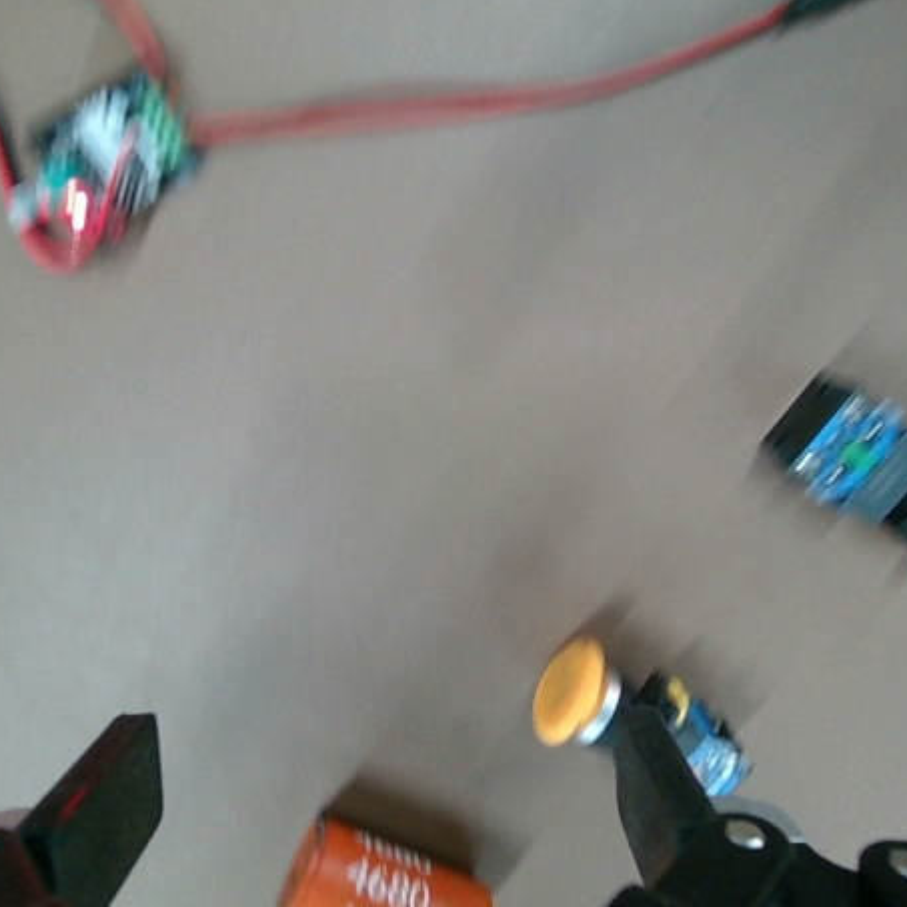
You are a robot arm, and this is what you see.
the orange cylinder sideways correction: left by 3 cm
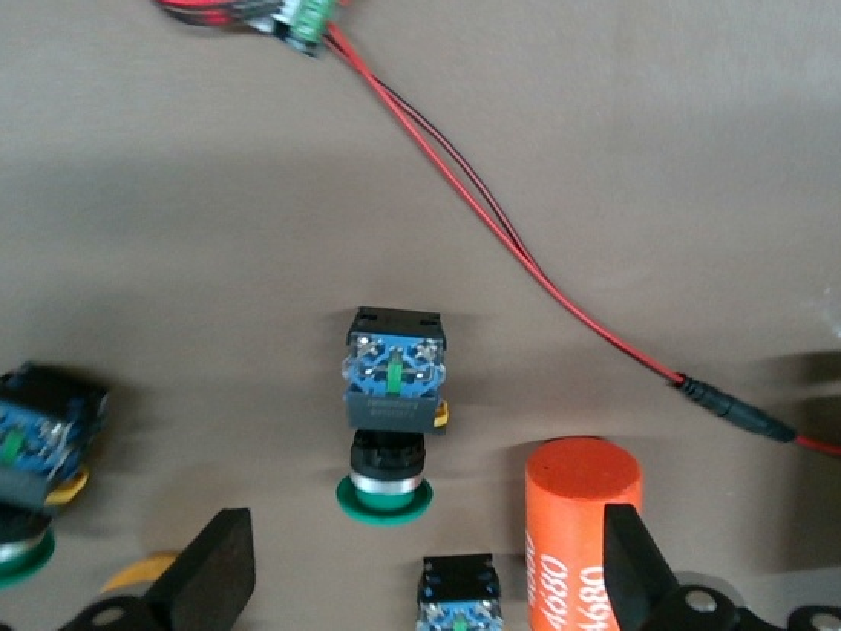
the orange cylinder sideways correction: right by 5 cm
